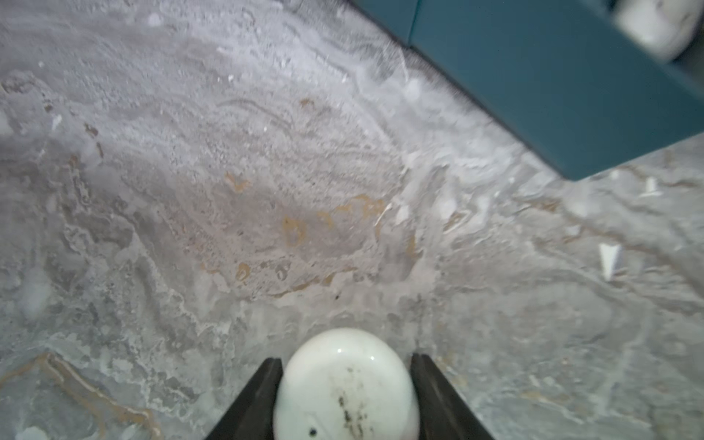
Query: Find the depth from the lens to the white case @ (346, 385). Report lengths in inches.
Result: 2.9in
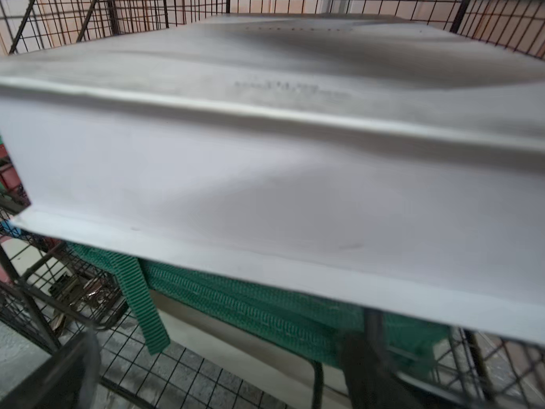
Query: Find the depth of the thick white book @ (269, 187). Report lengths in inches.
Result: 2.7in
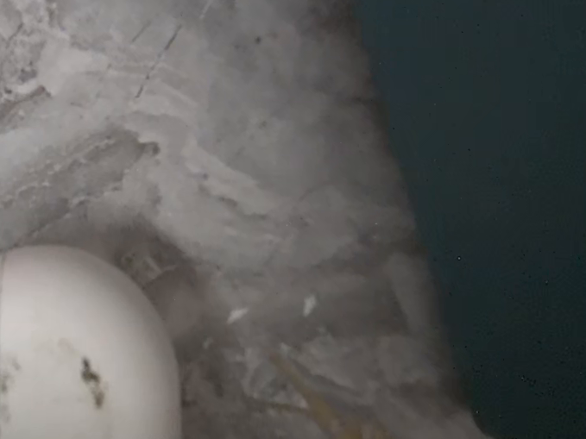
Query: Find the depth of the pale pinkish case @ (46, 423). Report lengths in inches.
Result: 2.8in
